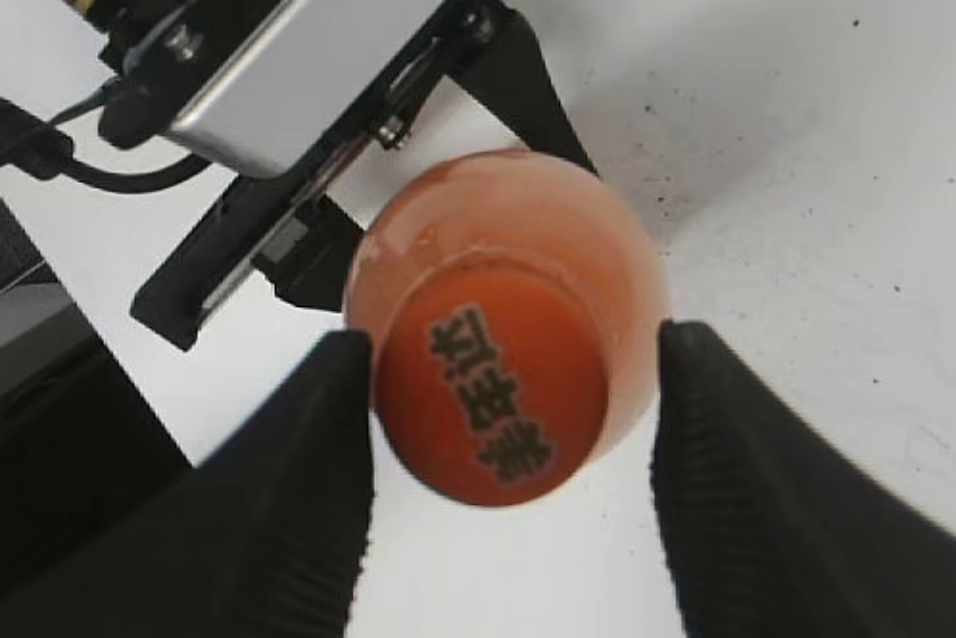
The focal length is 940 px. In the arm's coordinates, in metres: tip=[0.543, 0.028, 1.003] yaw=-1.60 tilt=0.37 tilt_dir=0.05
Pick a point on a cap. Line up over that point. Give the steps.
Cap: at (492, 389)
Spot straight below the gripper: (515, 401)
Offset right in the image: about -0.002 m
Offset up in the image: about 0.004 m
Image right, in the arm's axes = (cos(yaw), sin(yaw)) = (cos(-1.60), sin(-1.60)) = (-0.029, -1.000)
Image up, in the arm's axes = (-sin(yaw), cos(yaw)) = (1.000, -0.029)
Move = offset right * image right + offset up * image up = -0.002 * (-0.029, -1.000) + 0.004 * (1.000, -0.029) = (0.004, 0.002) m
New position = tip + move = (0.543, 0.028) + (0.004, 0.002) = (0.547, 0.030) m
Distance to move = sqrt(0.004^2 + 0.002^2) = 0.004 m
Lined up to begin with (within 0.02 m)? 0.004 < 0.02, so yes
